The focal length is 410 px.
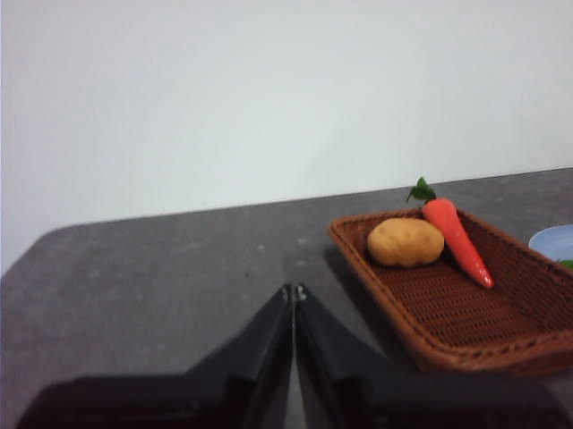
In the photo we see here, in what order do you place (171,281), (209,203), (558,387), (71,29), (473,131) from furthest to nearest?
(473,131) > (209,203) > (71,29) > (171,281) > (558,387)

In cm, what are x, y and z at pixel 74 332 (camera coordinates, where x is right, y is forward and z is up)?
(-23.8, 44.6, -12.8)

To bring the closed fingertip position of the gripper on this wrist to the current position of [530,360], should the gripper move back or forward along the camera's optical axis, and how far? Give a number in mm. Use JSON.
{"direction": "forward", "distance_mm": 187}

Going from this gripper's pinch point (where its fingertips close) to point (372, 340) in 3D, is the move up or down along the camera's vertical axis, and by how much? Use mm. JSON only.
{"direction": "down", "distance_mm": 99}

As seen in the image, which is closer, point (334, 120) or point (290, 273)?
point (290, 273)

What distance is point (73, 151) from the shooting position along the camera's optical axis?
0.690 m

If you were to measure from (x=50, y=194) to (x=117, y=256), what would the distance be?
20.8cm

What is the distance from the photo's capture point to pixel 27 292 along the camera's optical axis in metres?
0.527

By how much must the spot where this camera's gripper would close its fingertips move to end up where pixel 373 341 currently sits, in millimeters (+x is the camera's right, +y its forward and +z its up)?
(80, 274, -100)

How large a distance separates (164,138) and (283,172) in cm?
22.4

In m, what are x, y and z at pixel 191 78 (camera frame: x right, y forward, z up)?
(-0.171, 0.683, 0.230)

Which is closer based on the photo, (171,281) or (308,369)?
(308,369)

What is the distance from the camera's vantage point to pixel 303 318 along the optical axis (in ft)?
0.343

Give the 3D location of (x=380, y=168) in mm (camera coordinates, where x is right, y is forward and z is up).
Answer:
(176, 827, 95)

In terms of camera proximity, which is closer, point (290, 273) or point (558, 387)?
point (558, 387)

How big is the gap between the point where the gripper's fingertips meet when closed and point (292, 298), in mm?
15

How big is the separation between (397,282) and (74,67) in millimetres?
587

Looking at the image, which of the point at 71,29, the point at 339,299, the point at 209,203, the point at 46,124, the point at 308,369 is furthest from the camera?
the point at 209,203

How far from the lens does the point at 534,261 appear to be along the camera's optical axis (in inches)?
16.92

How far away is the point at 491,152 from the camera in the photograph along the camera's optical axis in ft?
2.847

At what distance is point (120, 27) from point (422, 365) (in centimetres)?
63.6

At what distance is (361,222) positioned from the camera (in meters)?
0.554

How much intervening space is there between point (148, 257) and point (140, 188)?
0.610ft

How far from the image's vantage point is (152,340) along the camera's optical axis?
1.401 feet

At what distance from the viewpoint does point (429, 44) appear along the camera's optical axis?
744mm

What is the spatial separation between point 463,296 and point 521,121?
0.566 metres

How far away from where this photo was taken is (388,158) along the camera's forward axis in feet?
2.693
